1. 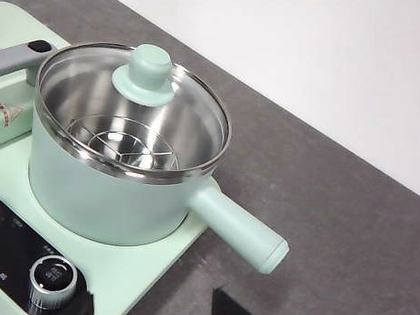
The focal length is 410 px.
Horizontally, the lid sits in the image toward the left.
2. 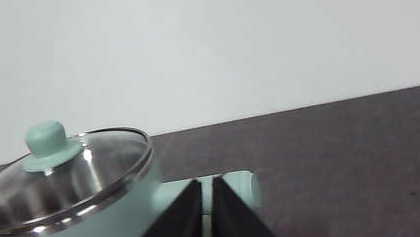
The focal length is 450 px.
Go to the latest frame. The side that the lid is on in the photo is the left.
